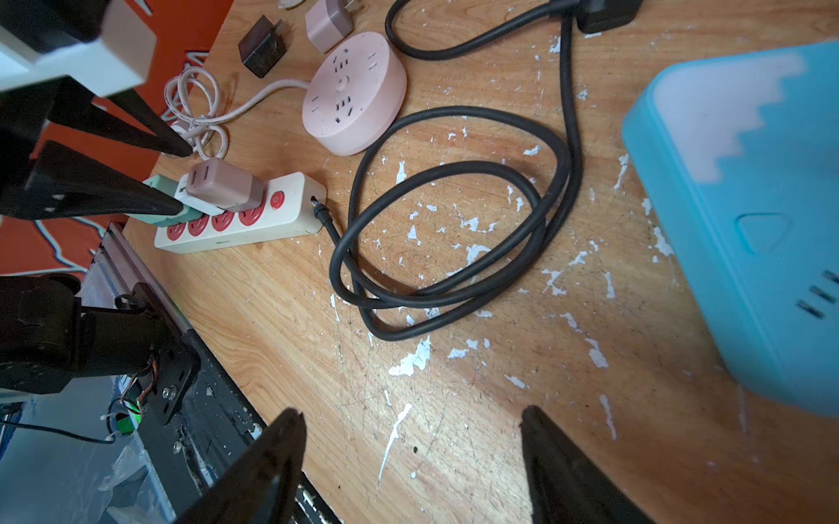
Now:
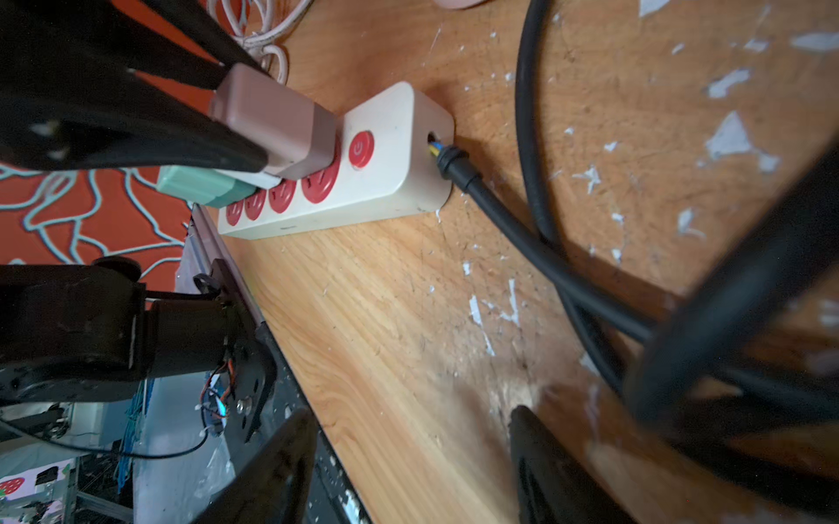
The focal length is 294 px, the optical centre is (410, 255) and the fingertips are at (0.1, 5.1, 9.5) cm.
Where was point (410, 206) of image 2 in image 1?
[302, 229]
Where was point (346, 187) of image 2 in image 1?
[267, 217]
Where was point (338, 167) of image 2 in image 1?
[264, 207]
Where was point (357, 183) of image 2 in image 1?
[274, 216]
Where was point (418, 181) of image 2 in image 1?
[306, 217]
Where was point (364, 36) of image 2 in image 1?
[286, 145]
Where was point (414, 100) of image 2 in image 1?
[304, 181]
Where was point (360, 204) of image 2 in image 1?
[275, 227]
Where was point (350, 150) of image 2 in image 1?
[271, 199]
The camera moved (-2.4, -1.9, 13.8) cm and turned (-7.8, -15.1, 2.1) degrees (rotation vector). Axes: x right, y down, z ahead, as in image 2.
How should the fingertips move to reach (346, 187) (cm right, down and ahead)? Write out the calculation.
Match in image 1: (267, 217)
Lens distortion: small, but non-square pixels can throw off triangulation
Depth: about 13.5 cm
Right of the camera: about -2.9 cm
Down from the camera: about -2.9 cm
From the fingertips = (right, down, depth) - fingertips = (-2.9, -2.9, 13.5) - (0.1, 5.1, 9.5) = (-3.0, -8.0, 4.0) cm
Between the fingers? no
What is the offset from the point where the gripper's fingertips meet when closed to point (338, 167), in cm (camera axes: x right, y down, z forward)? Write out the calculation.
Match in image 1: (264, 207)
Lens distortion: small, but non-square pixels can throw off triangulation
Depth: about 14.1 cm
Right of the camera: about -3.4 cm
Down from the camera: about -3.9 cm
From the fingertips = (right, down, depth) - fingertips = (-3.4, -3.9, 14.1) - (0.1, 5.1, 9.5) = (-3.5, -9.0, 4.6) cm
Between the fingers? no
